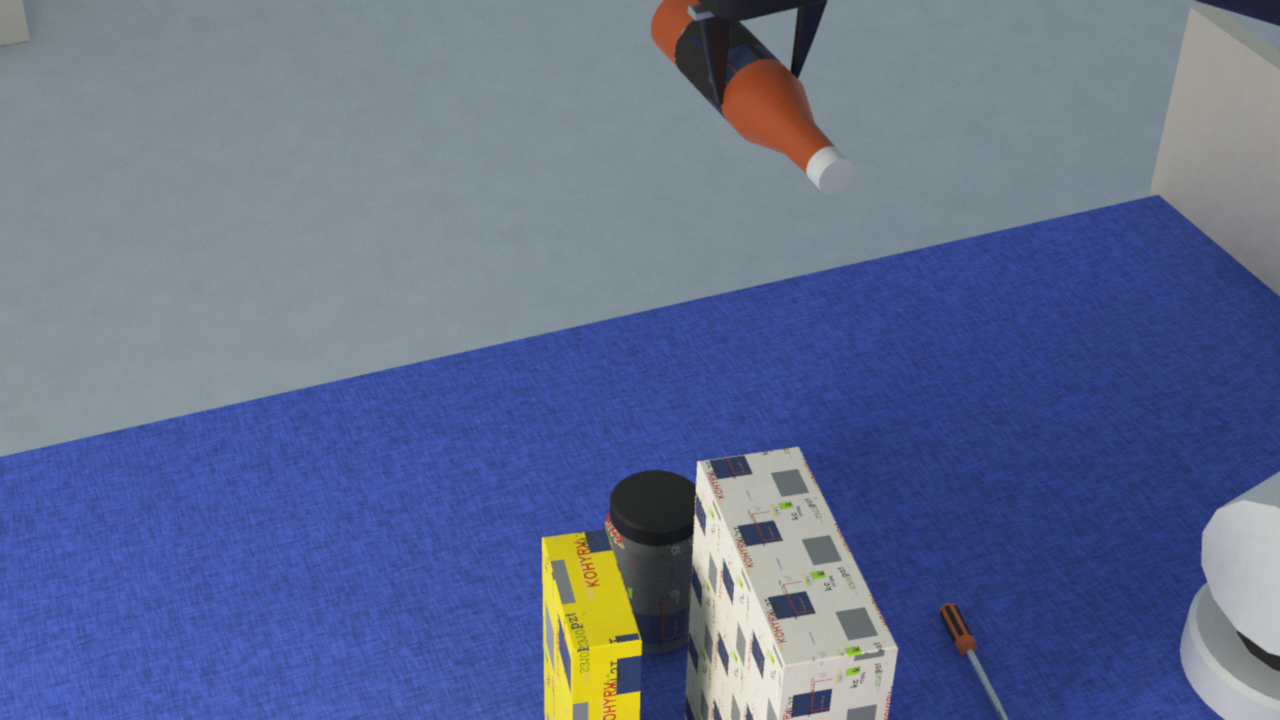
[request] What distance is the screwdriver at (x=968, y=650) from the camera at? Use a full sentence.
[reply] The z-distance from the camera to the screwdriver at (x=968, y=650) is 116 cm.
[request] Would the jar at (x=655, y=553) be more than 200 cm from the camera in this shot? (Y/N)
[reply] N
[request] what is distance of the box at (x=779, y=601) to the camera
Use a full sentence.
[reply] The photo places the box at (x=779, y=601) at a depth of 91 cm.
